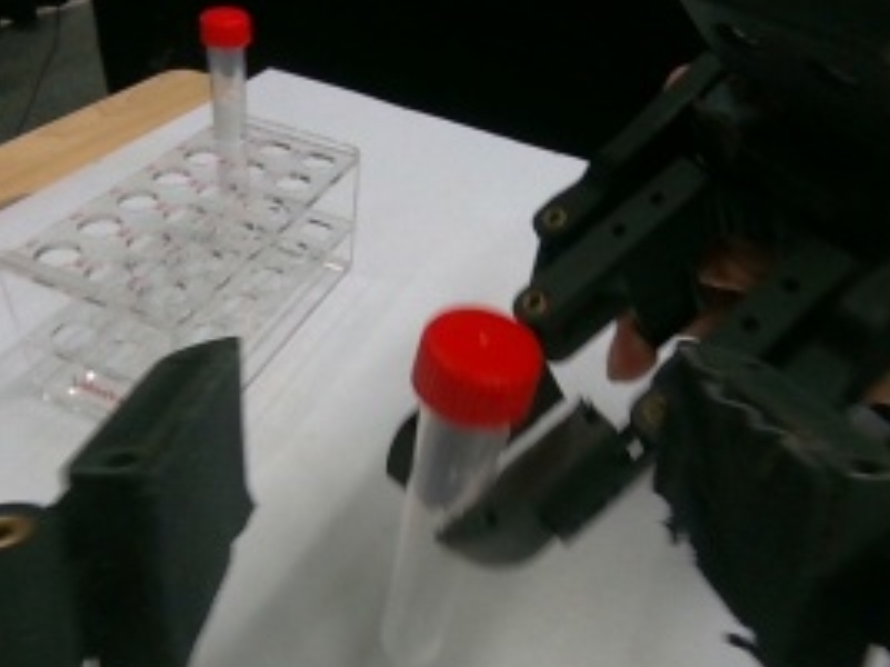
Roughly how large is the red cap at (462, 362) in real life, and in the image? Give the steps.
True span ≈ 2.0 cm
Edge pixels: (421, 349), (535, 387)
Apparent span = sqrt((535 - 421)^2 + (387 - 349)^2) = 120 px
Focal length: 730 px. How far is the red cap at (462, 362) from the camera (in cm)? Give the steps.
Distance from the camera = focal length * true span / apparent span = 730 * 2.0 / 120 = 12.2 cm
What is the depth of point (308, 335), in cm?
36.2
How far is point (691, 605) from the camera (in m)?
0.267
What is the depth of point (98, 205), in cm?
30.4
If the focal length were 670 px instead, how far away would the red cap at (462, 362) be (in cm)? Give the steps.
Distance from the camera = focal length * true span / apparent span = 670 * 2.0 / 120 = 11.2 cm
